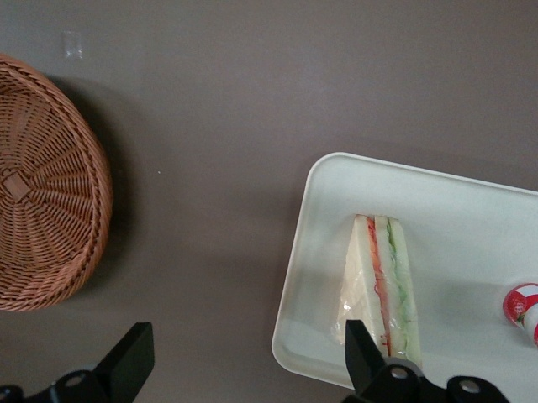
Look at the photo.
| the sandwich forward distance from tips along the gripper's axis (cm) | 11.3 |
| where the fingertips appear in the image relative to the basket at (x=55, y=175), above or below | below |
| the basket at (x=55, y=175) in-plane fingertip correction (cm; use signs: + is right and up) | [-24.5, 5.1] |
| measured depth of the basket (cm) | 38.7 |
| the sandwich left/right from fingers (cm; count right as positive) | 10.4 |
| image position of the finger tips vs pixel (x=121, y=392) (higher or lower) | higher |
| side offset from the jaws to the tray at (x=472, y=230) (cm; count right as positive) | 21.8 |
